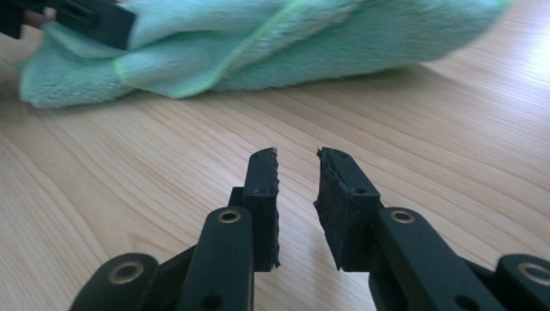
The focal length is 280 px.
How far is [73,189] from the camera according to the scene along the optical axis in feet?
0.516

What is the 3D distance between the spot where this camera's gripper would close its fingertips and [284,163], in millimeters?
42

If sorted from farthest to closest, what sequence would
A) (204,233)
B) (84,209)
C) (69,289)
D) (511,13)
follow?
1. (511,13)
2. (84,209)
3. (69,289)
4. (204,233)

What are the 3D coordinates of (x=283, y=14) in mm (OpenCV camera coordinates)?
(5, -79, 158)

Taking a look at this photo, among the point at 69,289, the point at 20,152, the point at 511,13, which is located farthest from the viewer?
the point at 511,13

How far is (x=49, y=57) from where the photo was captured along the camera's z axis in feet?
0.612

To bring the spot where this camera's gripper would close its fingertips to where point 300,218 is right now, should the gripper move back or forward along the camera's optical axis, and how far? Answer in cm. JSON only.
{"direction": "forward", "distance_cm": 2.2}

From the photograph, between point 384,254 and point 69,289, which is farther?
point 69,289

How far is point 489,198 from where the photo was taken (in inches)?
5.18

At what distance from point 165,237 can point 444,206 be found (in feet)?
0.436

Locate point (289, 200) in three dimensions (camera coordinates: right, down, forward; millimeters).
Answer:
(8, 23, 141)

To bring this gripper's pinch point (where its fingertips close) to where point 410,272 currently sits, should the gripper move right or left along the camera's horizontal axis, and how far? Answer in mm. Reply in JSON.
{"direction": "right", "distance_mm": 16}

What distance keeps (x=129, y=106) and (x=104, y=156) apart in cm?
4.3

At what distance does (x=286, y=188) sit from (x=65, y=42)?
0.543ft

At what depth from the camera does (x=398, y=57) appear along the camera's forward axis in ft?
0.557

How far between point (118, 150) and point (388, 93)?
0.567ft

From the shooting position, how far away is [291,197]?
142mm

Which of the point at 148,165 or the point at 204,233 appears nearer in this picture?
the point at 204,233

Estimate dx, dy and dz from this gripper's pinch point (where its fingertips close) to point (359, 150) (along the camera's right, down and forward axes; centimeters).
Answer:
(3.8, -0.9, 4.3)

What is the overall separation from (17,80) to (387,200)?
0.960ft

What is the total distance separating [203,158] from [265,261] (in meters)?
0.096

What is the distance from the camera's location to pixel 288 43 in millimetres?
169

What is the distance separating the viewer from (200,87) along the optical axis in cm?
19.1

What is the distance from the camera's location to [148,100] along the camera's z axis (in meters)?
0.199

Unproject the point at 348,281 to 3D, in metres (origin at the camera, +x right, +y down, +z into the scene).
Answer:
(0.030, 0.052, 0.115)

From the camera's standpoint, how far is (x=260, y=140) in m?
0.166

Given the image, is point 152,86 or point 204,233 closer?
point 204,233
